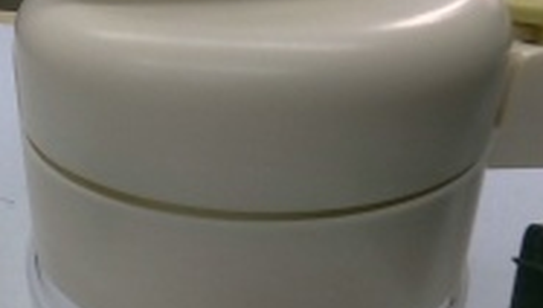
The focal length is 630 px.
- What's the camera depth reading for the surface at column 483, row 68? Measure in cm.
= 9.2
- How far does the surface at column 259, row 24 lie from the point of view of this shot? Measure in cm.
= 8.3
- So how far away from us is the surface at column 402, row 135 in this picture? Measure in cm.
= 8.5
